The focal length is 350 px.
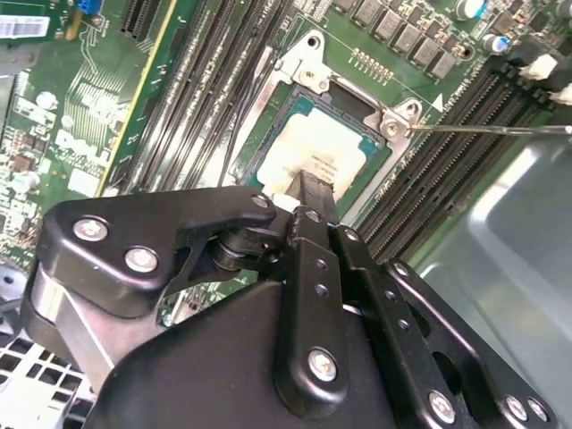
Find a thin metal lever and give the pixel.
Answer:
(492, 129)

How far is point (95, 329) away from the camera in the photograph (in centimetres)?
6.4

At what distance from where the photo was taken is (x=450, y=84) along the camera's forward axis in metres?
0.165

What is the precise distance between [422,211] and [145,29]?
161mm

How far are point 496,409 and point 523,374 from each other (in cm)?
7.4

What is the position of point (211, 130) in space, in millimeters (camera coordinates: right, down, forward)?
(-35, -40, 171)

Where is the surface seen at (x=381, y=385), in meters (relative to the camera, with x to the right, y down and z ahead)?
(0.020, 0.036, 0.073)

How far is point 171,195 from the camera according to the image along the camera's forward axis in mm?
94

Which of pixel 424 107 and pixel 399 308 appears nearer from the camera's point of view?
pixel 399 308

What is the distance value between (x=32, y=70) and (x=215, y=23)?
0.282ft

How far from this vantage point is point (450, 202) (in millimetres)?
190

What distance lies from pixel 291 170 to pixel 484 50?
0.103m

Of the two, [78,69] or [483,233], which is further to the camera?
[483,233]

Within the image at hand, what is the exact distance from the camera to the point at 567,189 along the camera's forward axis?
156mm

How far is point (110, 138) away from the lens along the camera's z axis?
0.173 meters

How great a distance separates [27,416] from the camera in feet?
0.685

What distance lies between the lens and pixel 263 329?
7.3cm

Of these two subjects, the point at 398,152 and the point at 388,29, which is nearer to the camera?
the point at 388,29
